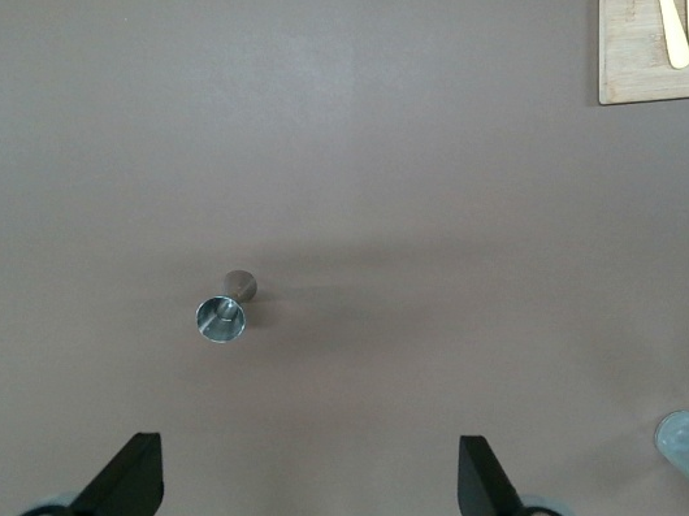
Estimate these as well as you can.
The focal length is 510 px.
Approach-axis distance from fingertips to the jigger at pixel column 220, row 317, please. Report lengths in m. Return JSON.
Answer:
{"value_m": 0.341}
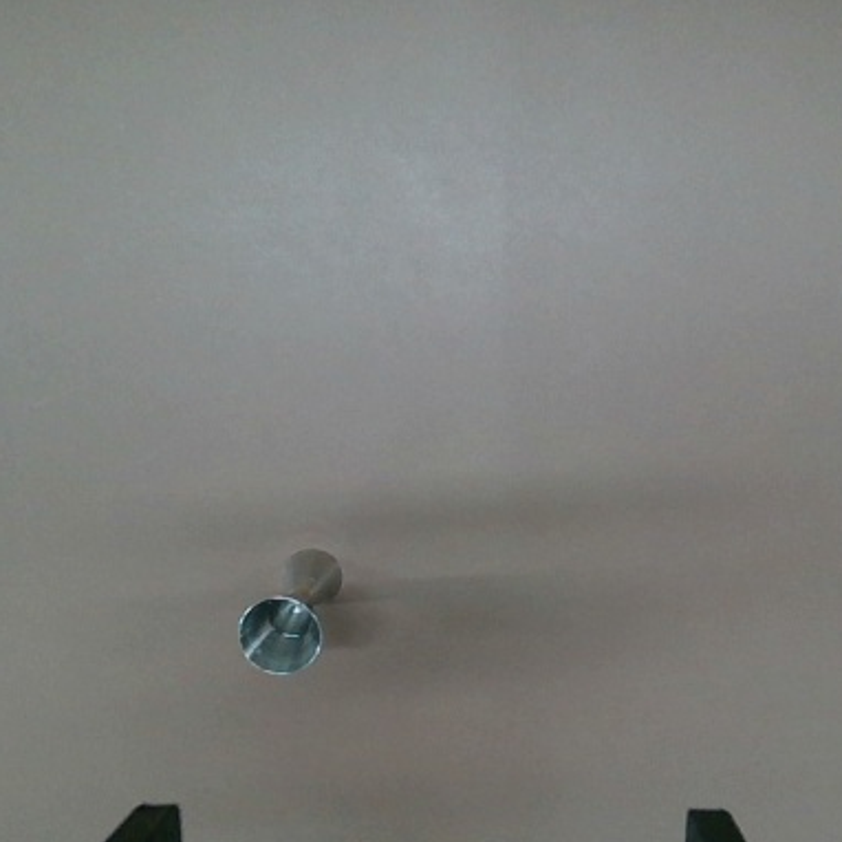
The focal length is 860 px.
Approach-axis distance from fingertips to the jigger at pixel column 281, row 633, please. Report lengths in m. Return JSON.
Answer:
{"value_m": 0.340}
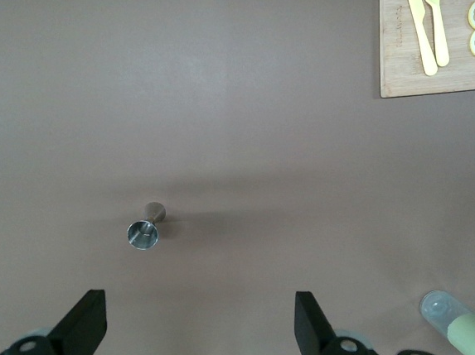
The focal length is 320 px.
Approach-axis distance from fingertips to the jigger at pixel column 142, row 235, please. Report lengths in m. Return JSON.
Answer:
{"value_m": 0.343}
